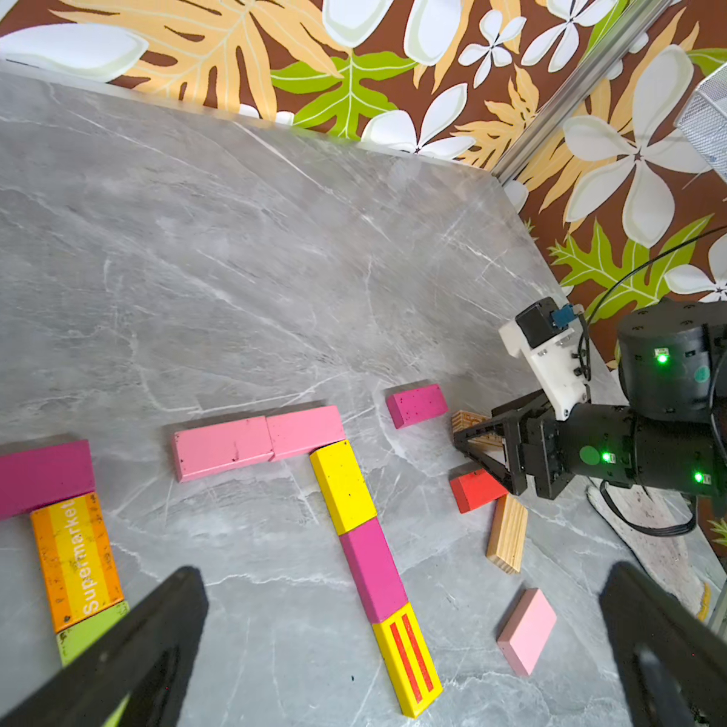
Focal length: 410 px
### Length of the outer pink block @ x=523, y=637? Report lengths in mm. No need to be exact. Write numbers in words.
sixty-two millimetres

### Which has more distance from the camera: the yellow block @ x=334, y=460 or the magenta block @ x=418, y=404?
the magenta block

